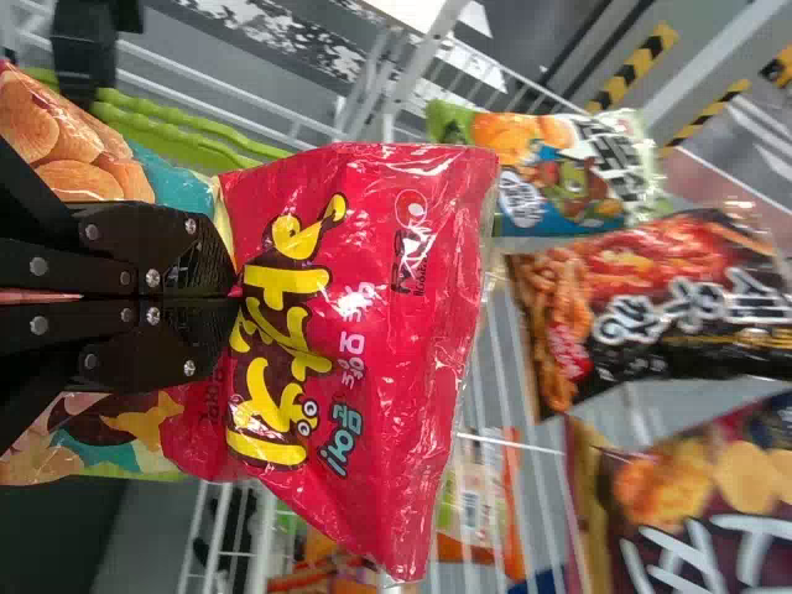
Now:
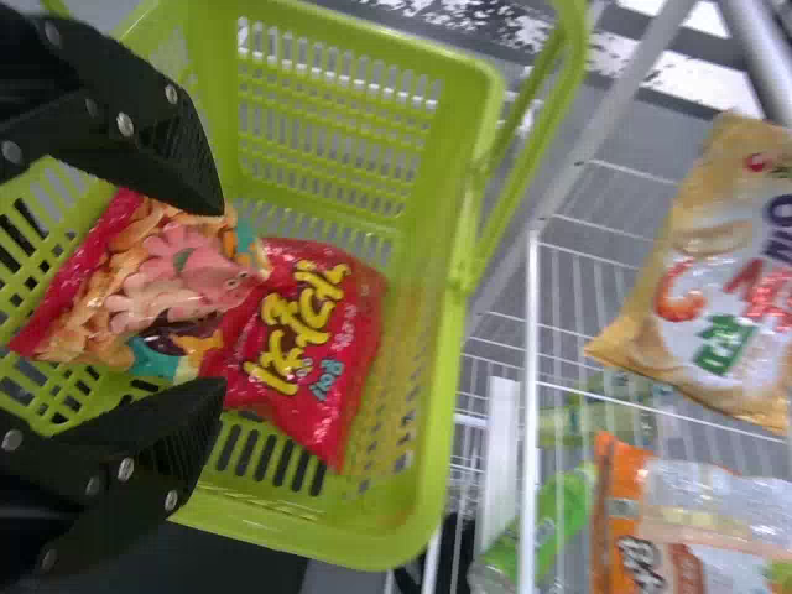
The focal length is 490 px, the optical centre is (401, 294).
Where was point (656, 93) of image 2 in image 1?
hidden
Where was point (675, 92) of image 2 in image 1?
hidden
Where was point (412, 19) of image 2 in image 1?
[233, 31]
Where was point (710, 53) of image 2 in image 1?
[492, 103]
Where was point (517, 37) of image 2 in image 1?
[334, 65]
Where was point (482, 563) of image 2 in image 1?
[260, 514]
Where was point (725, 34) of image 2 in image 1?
[504, 88]
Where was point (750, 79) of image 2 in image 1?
hidden
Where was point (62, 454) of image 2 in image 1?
on the gripper
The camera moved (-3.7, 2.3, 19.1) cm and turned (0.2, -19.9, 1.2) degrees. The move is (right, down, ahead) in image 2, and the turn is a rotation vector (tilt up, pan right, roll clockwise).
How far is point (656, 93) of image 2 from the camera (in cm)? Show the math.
Match in image 1: hidden, so can't triangulate
Depth by eye ≈ 205.5 cm
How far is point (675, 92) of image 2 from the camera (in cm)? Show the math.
Match in image 1: hidden, so can't triangulate
Depth by eye ≈ 208.9 cm
